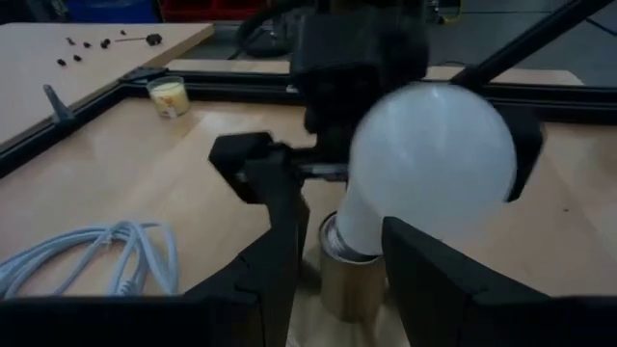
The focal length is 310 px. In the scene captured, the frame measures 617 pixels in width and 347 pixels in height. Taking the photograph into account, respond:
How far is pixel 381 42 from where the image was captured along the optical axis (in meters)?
0.15

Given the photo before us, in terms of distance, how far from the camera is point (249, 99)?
0.46 metres

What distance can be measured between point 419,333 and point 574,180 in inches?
12.90

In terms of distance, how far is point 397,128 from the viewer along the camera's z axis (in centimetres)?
12.4

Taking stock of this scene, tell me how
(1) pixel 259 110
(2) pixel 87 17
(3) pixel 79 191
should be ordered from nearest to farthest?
(3) pixel 79 191 → (1) pixel 259 110 → (2) pixel 87 17

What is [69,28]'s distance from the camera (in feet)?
2.97

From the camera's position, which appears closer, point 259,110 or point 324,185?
point 324,185

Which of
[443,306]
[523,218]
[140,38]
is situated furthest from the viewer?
[140,38]

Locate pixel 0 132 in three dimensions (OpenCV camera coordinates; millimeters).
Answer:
(-430, -60, 429)

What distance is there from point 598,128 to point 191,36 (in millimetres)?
813

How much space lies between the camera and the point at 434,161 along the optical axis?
12.0 cm

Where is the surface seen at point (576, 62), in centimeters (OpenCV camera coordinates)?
(191.5, -81.9, 222.2)

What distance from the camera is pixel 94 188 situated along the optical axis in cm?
33.0

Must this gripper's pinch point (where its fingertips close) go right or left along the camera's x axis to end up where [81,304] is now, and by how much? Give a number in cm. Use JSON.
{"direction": "left", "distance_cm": 3.6}

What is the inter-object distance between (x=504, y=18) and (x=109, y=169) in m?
4.03

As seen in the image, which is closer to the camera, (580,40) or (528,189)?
(528,189)

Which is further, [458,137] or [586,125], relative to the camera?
[586,125]

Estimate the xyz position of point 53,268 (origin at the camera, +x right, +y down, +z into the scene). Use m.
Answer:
(-0.210, 0.076, 0.252)

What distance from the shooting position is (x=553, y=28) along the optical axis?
1.040 feet

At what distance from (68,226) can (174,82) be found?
9.81 inches

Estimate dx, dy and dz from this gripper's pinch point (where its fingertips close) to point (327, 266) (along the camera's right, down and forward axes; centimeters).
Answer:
(0.0, 3.4, 7.5)

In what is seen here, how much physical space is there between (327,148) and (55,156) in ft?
1.23

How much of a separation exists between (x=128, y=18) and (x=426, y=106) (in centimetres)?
304.8

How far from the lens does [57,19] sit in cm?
243.8

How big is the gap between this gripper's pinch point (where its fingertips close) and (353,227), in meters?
0.04

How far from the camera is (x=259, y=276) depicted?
0.07 meters

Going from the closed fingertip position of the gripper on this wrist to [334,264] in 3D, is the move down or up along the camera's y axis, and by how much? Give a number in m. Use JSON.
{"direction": "down", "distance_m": 0.032}
